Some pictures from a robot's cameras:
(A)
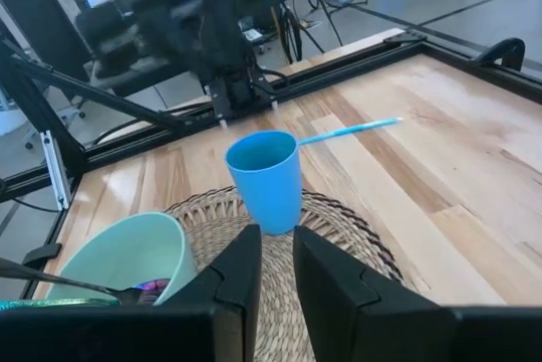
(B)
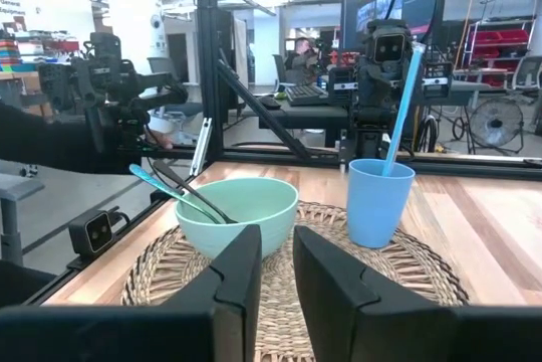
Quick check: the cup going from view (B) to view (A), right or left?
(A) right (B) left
(B) left
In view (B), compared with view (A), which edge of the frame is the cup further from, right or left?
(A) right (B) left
(B) left
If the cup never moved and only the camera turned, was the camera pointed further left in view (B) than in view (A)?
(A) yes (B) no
(A) yes
